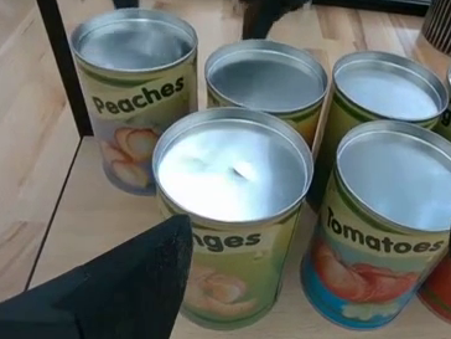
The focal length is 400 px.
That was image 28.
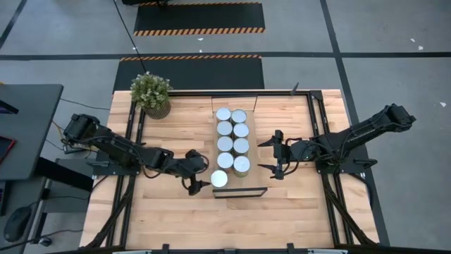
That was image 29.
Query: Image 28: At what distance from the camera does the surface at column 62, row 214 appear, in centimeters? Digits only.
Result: 28.2
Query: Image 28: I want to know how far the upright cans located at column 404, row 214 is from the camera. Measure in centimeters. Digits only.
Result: 16.2
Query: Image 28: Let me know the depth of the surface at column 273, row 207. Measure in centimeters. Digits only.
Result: 16.4
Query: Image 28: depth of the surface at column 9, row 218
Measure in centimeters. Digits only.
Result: 32.3
